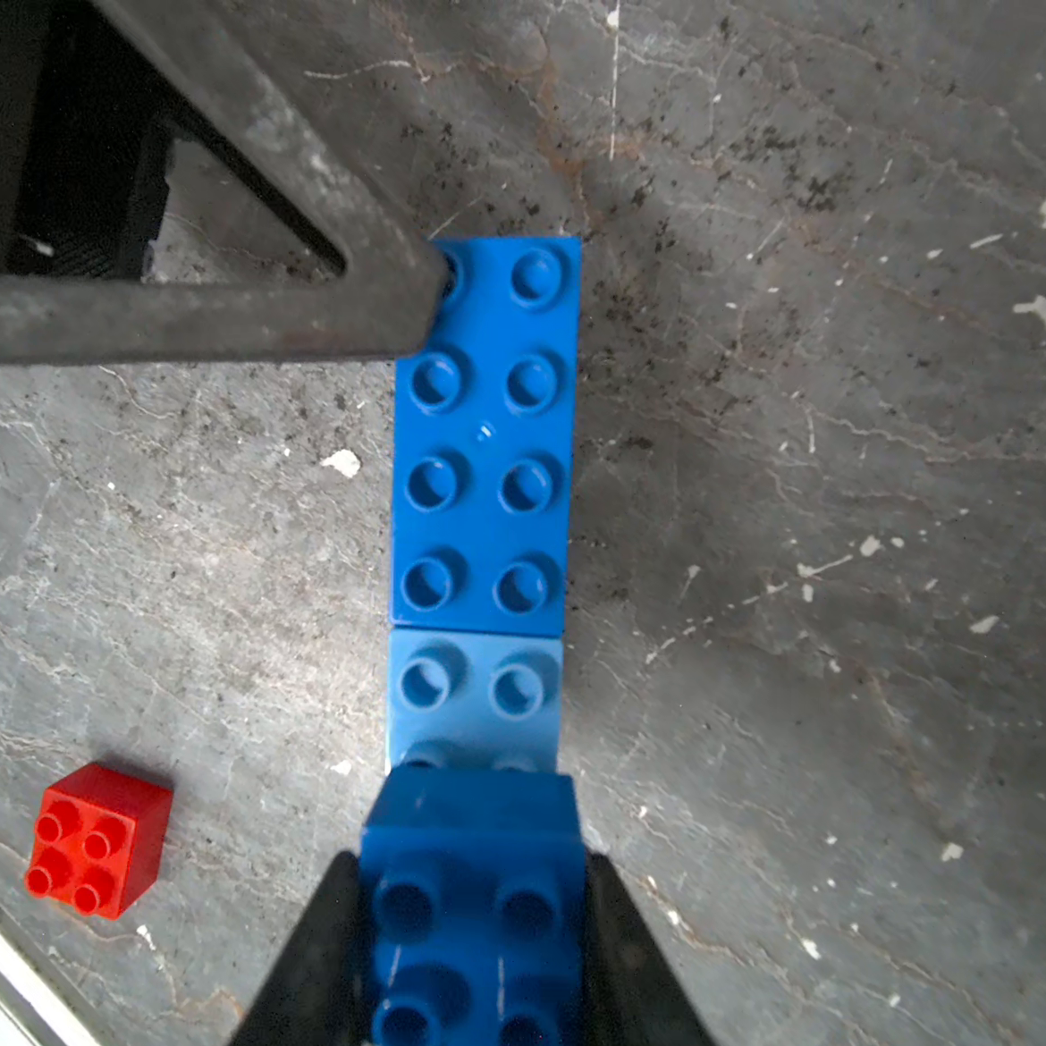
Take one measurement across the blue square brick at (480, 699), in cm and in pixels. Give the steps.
Real size ≈ 3.1 cm
Edges: (388, 696), (560, 703)
Apparent size = √((560 − 388)² + (703 − 696)²) = 172 px
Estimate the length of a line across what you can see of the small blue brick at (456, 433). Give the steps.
Real size ≈ 3.1 cm
Edges: (395, 431), (571, 438)
Apparent size = √((571 − 395)² + (438 − 431)²) = 176 px
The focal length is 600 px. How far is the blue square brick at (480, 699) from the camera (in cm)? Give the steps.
Depth = focal length × real size ÷ apparent size = 600 × 3.1 ÷ 172 = 10.8 cm
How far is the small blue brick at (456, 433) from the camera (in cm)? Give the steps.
Depth = focal length × real size ÷ apparent size = 600 × 3.1 ÷ 176 = 10.6 cm
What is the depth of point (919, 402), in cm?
16.7
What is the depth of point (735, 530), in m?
0.175
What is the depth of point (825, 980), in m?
0.180
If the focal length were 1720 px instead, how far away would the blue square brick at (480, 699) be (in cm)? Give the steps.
Depth = focal length × real size ÷ apparent size = 1720 × 3.1 ÷ 172 = 31.0 cm
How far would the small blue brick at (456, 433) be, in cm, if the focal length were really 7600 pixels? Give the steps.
Depth = focal length × real size ÷ apparent size = 7600 × 3.1 ÷ 176 = 133.9 cm
